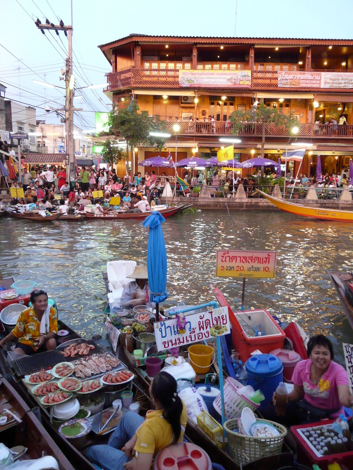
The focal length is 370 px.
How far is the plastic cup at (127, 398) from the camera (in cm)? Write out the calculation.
Edges: (127, 390), (127, 409)
Actual size ≈ 23.2 cm
Apparent size = 409 - 390 = 19 px
Depth = focal length · actual size / apparent size = 370 · 23.2 / 19 = 451.8 cm
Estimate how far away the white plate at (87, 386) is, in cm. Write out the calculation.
Edges: (76, 392), (102, 386)
Actual size ≈ 32.4 cm
Apparent size = √((102 - 76)² + (392 - 386)²) = 27 px
Depth = focal length · actual size / apparent size = 370 · 32.4 / 27 = 444.0 cm
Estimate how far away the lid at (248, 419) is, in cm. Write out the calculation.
Edges: (251, 410), (243, 434)
Actual size ≈ 24.6 cm
Apparent size = √((251 - 243)² + (434 - 410)²) = 25 px
Depth = focal length · actual size / apparent size = 370 · 24.6 / 25 = 364.1 cm
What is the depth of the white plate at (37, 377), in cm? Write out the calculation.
Edges: (24, 381), (51, 373)
Actual size ≈ 34.6 cm
Apparent size = √((51 - 24)² + (381 - 373)²) = 28 px
Depth = focal length · actual size / apparent size = 370 · 34.6 / 28 = 457.2 cm
